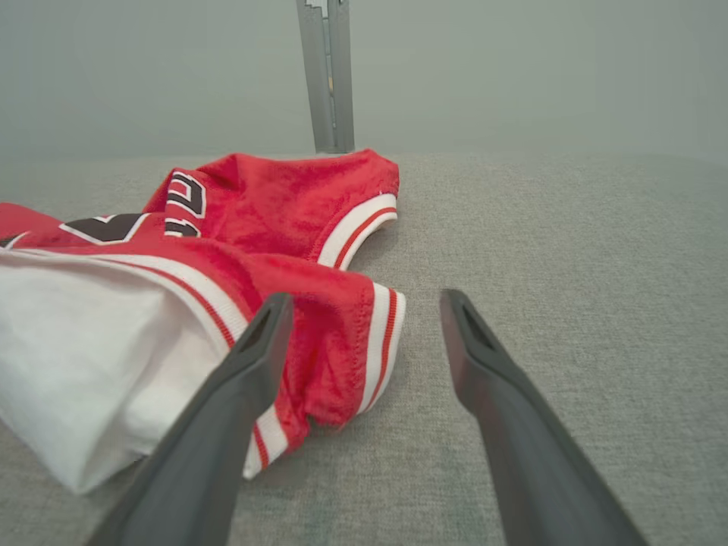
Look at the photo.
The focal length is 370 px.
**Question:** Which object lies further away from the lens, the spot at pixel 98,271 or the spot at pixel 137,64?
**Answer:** spot at pixel 137,64

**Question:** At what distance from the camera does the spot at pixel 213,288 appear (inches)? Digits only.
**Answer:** 5.1

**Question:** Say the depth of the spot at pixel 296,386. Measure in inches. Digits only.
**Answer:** 5.4

